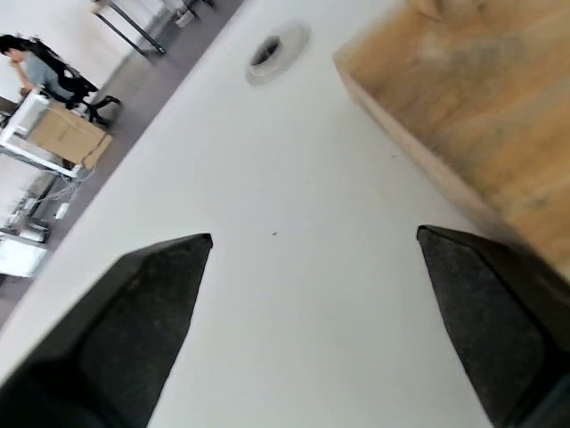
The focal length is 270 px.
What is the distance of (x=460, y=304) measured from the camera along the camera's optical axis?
0.073 meters

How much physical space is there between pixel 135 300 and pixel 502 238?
0.324 feet

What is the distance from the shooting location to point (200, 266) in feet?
0.302

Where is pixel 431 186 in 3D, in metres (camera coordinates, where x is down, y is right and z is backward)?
(-0.016, 0.051, -0.104)

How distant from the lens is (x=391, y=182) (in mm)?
117

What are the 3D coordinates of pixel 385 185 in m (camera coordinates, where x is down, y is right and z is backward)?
(-0.019, 0.038, -0.118)

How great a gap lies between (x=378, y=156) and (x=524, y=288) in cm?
8.4

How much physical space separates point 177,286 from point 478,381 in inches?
3.23

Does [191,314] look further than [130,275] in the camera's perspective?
Yes

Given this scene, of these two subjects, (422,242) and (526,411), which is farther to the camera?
(422,242)

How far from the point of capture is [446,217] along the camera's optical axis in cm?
9.4

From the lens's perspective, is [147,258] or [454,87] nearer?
[147,258]

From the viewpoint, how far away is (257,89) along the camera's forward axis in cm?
23.0

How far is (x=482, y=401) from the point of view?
0.068 meters

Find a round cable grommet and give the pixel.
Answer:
(276,45)

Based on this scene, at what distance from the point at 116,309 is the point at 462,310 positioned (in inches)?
3.23

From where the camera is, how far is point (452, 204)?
9.5 cm

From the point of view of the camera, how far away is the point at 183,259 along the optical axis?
0.261 ft

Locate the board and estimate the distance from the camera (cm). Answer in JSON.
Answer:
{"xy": [463, 98], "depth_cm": 10.3}
